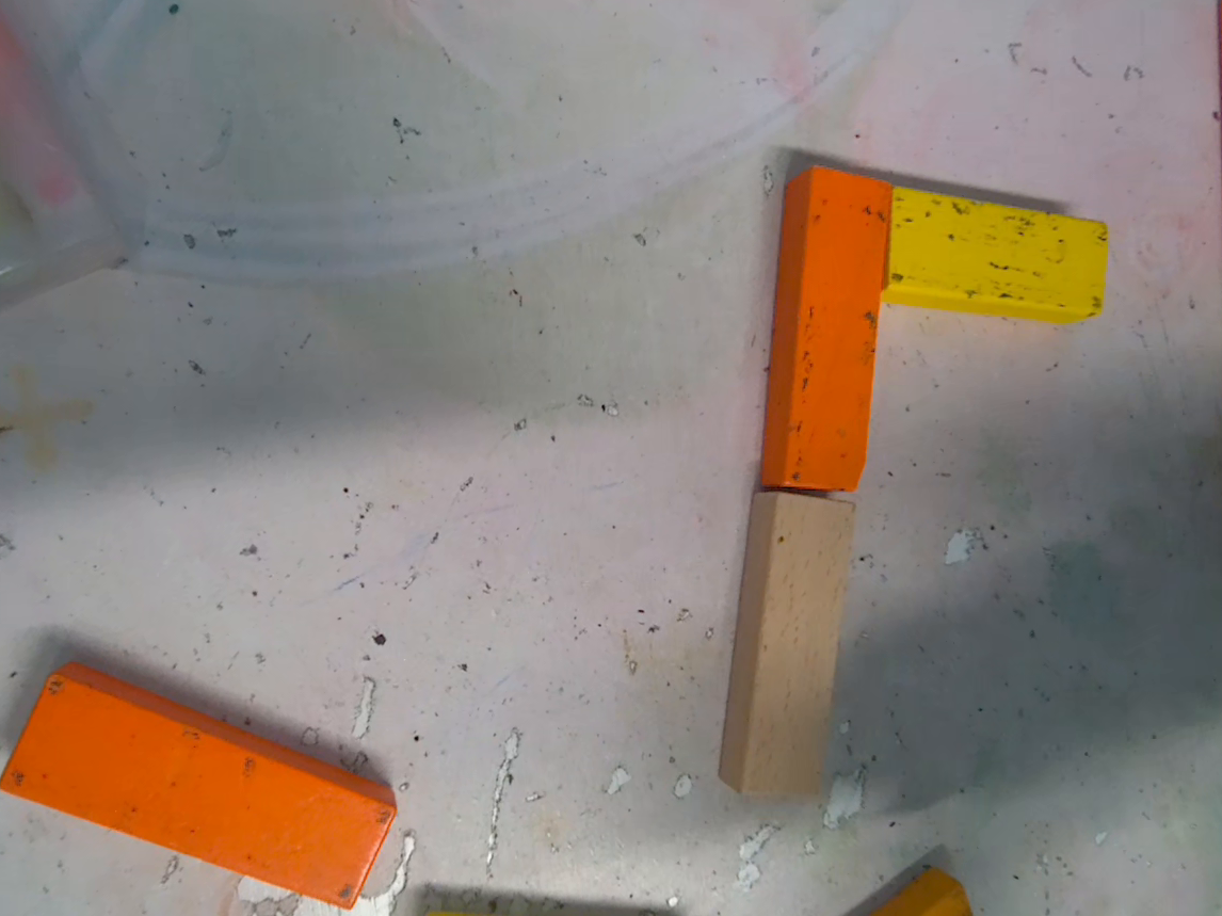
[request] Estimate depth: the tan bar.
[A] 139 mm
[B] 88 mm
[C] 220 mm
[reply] [C] 220 mm
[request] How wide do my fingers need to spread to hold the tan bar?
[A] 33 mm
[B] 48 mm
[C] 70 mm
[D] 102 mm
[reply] [A] 33 mm
